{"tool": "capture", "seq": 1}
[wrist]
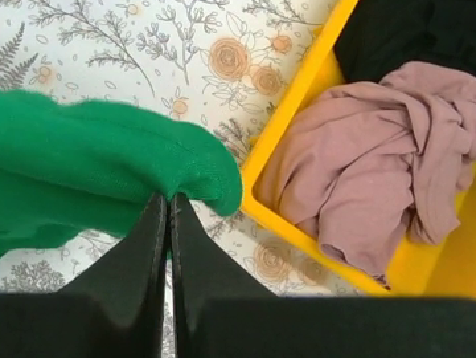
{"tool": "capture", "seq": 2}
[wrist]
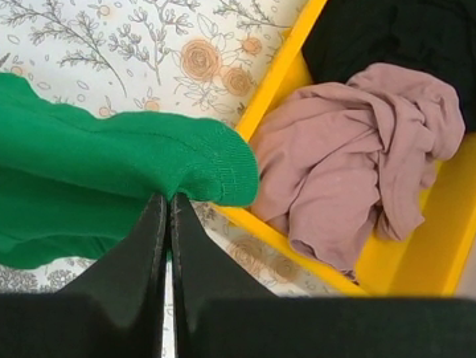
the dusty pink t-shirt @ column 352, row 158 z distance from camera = 18 in
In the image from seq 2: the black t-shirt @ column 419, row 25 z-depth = 20 in
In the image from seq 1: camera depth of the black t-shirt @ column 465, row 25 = 19 in
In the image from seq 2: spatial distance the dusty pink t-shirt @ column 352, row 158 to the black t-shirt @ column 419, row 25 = 6 in
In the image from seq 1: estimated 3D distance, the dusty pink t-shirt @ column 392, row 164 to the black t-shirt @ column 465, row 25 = 6 in
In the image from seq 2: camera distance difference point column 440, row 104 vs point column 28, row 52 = 4 in
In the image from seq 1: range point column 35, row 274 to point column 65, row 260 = 1 in
